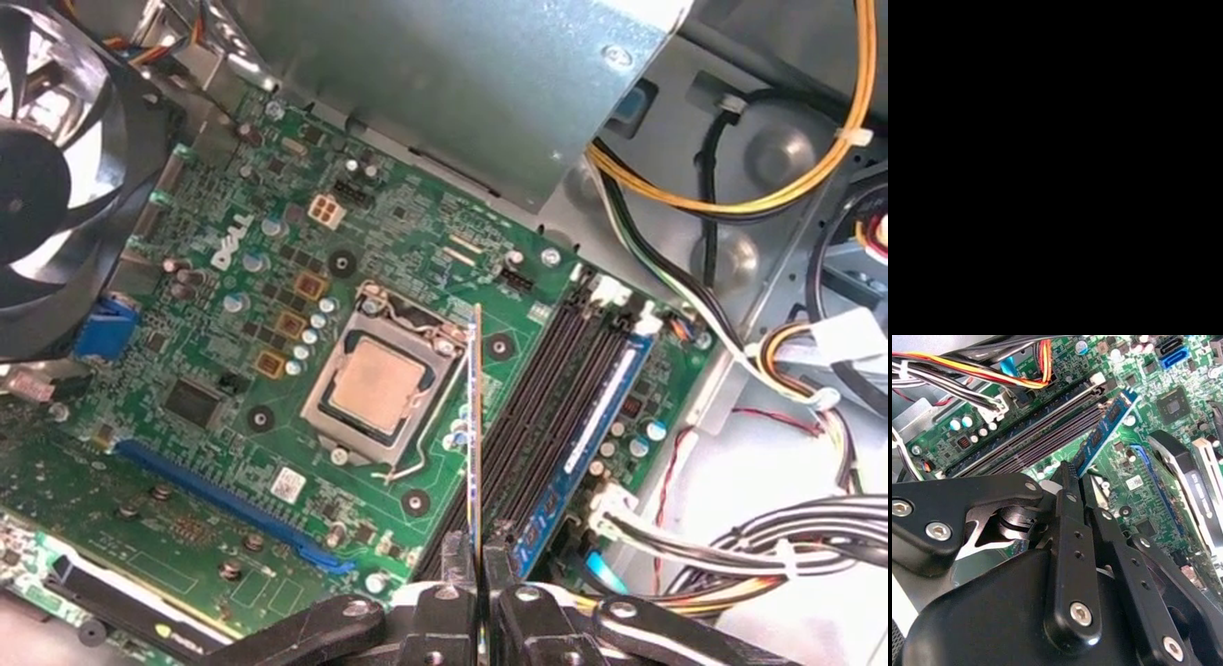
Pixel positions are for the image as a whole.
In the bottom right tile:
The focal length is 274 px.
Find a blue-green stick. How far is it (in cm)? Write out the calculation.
Position in the image: (1106, 432)
Opposite edges: (1075, 468), (1133, 390)
Span in the image = sqrt((1133 - 1075)**2 + (468 - 390)**2) = 97 px
Actual span ~ 5.4 cm
Depth = focal length * actual span / span in the image = 274 * 5.4 / 97 = 15.3 cm
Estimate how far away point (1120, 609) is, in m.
0.081
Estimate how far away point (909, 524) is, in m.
0.071
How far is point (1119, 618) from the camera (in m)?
0.077
